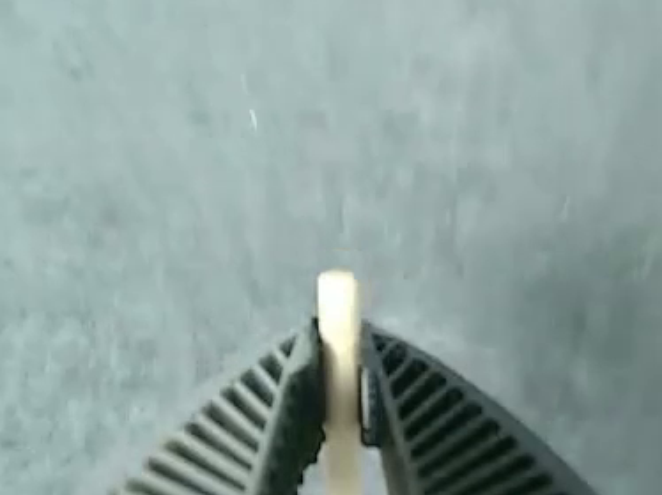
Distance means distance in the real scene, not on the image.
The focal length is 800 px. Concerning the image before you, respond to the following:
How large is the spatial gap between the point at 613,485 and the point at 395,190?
113 millimetres

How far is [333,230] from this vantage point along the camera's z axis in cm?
26.5

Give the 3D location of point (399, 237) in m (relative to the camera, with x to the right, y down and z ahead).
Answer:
(0.022, -0.003, 0.262)

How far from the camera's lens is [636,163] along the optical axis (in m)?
0.257

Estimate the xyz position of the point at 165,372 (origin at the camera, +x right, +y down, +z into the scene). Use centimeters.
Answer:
(-5.1, 3.9, 25.4)

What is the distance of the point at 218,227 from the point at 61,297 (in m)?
0.054

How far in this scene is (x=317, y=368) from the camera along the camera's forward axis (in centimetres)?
12.6

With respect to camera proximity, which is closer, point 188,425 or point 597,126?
point 188,425

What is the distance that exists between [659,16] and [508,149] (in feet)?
0.243

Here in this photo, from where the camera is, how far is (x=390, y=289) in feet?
0.842

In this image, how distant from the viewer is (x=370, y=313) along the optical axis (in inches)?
10.04

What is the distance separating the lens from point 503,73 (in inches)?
10.81

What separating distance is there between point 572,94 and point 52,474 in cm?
20.4

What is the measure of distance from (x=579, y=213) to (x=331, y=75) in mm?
97

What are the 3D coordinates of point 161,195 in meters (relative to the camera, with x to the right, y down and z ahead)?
(-0.056, -0.017, 0.273)

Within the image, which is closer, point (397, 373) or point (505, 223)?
point (397, 373)

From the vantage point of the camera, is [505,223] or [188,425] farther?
[505,223]

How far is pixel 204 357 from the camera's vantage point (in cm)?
25.5

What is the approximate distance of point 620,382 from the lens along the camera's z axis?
0.764 ft

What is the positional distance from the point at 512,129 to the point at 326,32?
75 mm

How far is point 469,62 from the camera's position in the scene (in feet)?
0.910
